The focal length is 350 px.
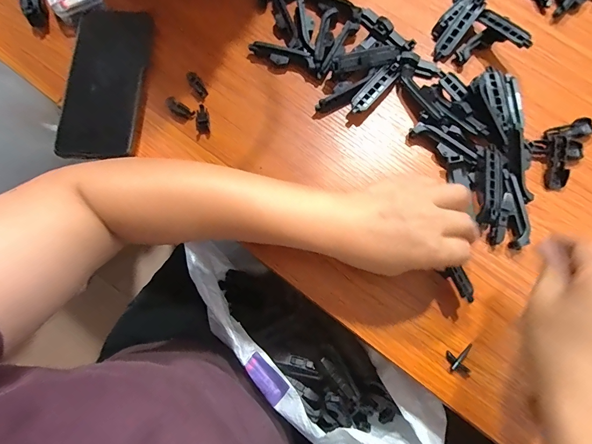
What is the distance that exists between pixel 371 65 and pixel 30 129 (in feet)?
1.66

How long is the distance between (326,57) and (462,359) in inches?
12.59

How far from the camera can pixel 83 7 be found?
385 millimetres

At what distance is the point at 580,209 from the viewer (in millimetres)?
331

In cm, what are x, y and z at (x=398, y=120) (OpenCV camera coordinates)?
(10.7, -10.6, 36.0)

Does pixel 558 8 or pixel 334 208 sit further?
pixel 558 8

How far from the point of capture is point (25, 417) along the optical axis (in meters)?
0.17

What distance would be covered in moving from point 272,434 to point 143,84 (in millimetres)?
381

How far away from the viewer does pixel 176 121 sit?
363 millimetres

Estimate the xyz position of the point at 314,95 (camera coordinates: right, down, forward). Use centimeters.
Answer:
(2.0, -13.4, 36.8)

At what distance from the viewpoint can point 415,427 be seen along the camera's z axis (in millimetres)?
332

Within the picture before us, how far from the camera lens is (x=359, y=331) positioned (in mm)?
315

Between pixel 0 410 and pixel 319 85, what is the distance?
13.77 inches

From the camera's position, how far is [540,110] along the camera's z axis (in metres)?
0.36

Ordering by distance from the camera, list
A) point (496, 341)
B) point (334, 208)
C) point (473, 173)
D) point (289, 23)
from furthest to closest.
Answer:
point (289, 23) → point (473, 173) → point (496, 341) → point (334, 208)

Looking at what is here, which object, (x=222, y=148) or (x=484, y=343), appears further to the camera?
(x=222, y=148)

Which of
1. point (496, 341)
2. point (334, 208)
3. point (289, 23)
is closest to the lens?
point (334, 208)

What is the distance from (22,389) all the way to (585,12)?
607 millimetres

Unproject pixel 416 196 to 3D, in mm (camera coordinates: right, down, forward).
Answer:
(89, -19, 254)

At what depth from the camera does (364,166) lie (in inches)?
13.74

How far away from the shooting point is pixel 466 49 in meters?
0.36

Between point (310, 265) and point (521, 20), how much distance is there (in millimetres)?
369

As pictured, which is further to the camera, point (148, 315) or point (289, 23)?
point (148, 315)
